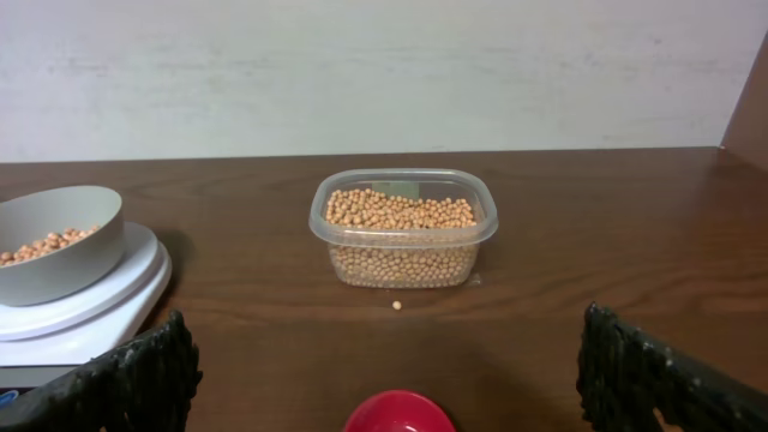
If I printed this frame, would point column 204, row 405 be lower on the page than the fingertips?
yes
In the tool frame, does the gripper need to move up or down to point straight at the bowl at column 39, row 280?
down
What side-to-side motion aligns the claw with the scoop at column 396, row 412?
right: 0.009m
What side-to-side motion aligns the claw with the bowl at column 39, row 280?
left: 0.237m
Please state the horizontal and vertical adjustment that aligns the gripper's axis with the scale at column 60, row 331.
left: 0.238m, down: 0.127m
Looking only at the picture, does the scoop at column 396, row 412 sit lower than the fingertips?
yes
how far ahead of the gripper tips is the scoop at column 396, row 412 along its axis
~0.084m
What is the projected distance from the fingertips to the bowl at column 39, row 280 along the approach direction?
~0.150m
